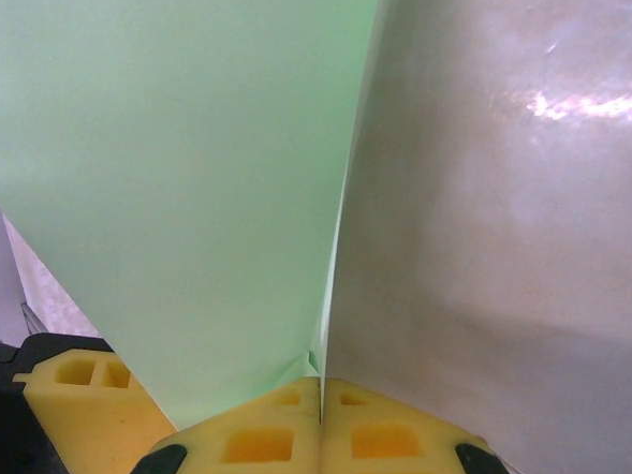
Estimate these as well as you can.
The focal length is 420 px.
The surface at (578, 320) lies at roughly 67 mm from the camera.
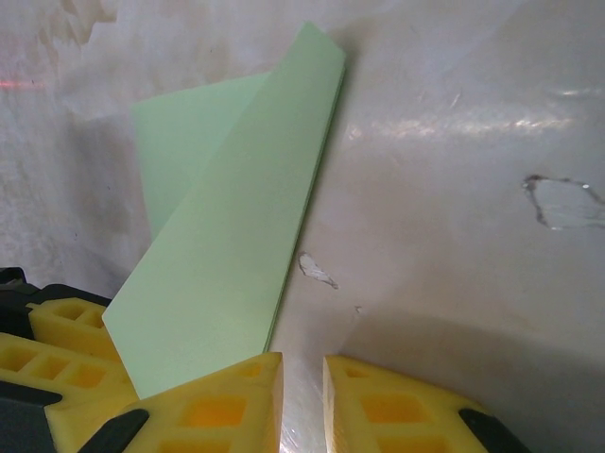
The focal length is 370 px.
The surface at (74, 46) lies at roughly 147 mm from the camera.
